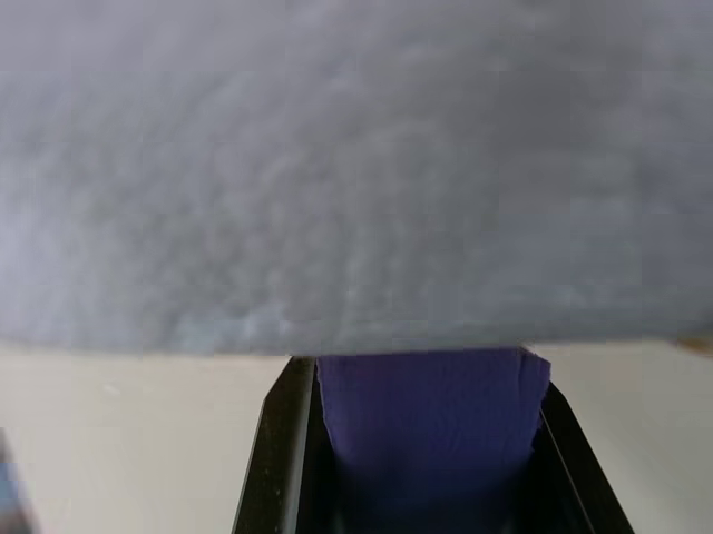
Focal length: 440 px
> What distance separates the spot at (603,226) from the purple disc near (423,411)? Roughly is fine. Write numbers in words.
three centimetres
> What distance separates the spot at (174,175) from the spot at (277,413)? Roughly is fine. Write numbers in words.
four centimetres
> What distance separates the spot at (374,35) from the spot at (422,295)? Roughly is fine. Write numbers in words.
three centimetres
> What distance separates the spot at (428,468) from the spot at (392,167)? Roughly is fine. Write numbers in words.
four centimetres
> please estimate depth for the purple disc near (423,411)
Roughly is fine. Write numbers in words.
five centimetres
